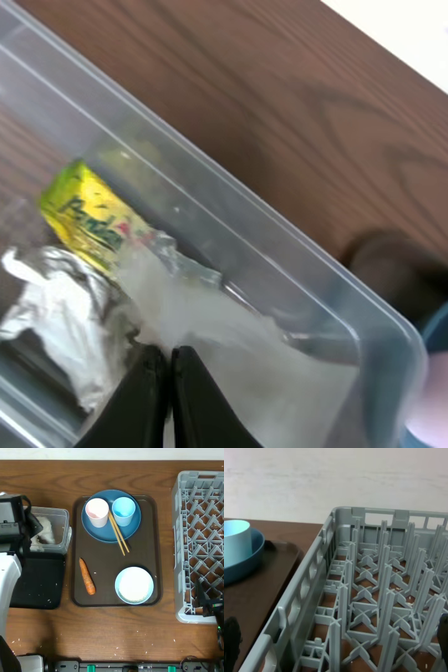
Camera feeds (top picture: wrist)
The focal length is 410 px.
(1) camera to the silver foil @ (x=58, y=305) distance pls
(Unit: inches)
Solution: Maybe 8 in.
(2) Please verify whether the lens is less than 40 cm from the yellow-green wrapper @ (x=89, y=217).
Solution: yes
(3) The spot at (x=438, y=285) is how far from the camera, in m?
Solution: Estimated at 0.35 m.
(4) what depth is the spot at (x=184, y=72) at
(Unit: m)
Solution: I'd say 0.31 m.
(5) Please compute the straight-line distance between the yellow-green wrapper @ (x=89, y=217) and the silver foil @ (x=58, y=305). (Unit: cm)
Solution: Somewhere around 5 cm.
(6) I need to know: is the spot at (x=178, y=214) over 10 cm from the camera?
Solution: yes
